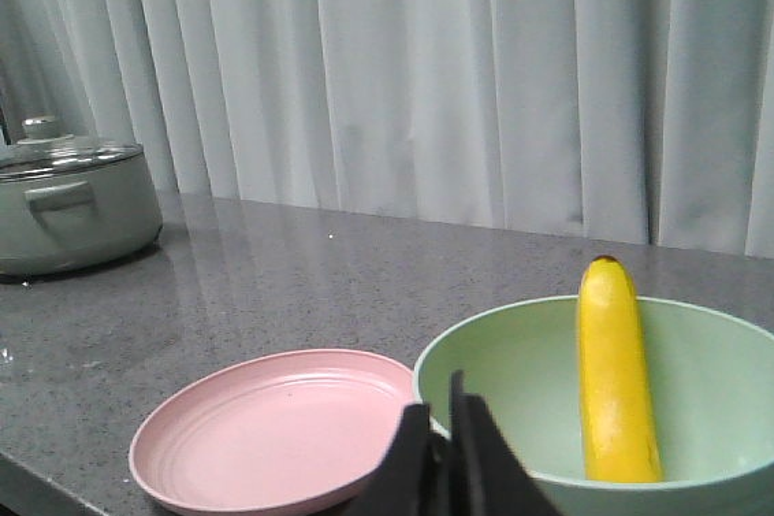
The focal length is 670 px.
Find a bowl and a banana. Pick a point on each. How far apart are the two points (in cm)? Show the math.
Bowl: at (736, 393), depth ≈ 38.5 cm
Banana: at (621, 450), depth ≈ 35.5 cm
Gap across the image ≈ 7.7 cm
Depth gap = 38.5 − 35.5 = 3.0 cm
Total distance = √(gap across the image² + depth gap²) = √(7.7² + 3.0²) = 8.3 cm
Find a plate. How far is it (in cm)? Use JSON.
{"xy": [278, 437], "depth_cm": 48.6}
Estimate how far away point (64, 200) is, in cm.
87.3
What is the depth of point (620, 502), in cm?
26.5
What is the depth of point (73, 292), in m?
0.853
